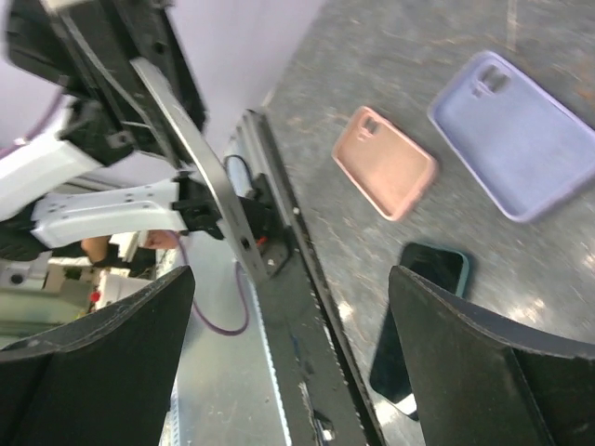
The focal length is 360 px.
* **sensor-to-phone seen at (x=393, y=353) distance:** 0.33 metres
